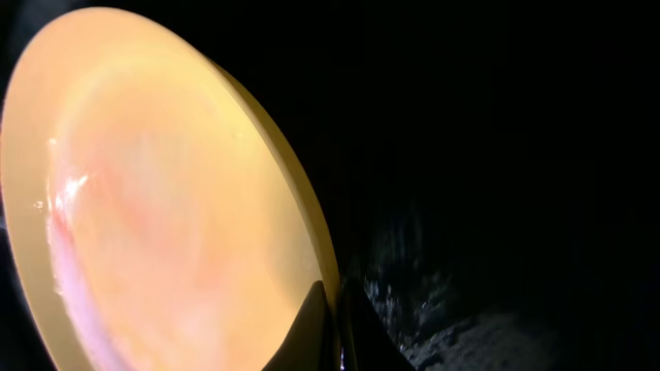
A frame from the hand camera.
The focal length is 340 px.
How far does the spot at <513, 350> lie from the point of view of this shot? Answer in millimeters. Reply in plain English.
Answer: The z-distance from the camera to the spot at <513, 350> is 148 millimeters.
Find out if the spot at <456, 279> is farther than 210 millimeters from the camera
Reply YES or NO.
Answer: NO
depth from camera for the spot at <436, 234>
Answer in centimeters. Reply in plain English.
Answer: The distance from the camera to the spot at <436, 234> is 15.1 centimeters.
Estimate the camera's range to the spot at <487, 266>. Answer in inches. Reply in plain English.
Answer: The distance between the lens and the spot at <487, 266> is 5.8 inches.
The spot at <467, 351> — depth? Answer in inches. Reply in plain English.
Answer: From the viewpoint of this photo, the spot at <467, 351> is 5.9 inches away.
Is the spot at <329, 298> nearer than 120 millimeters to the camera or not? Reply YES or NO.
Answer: YES
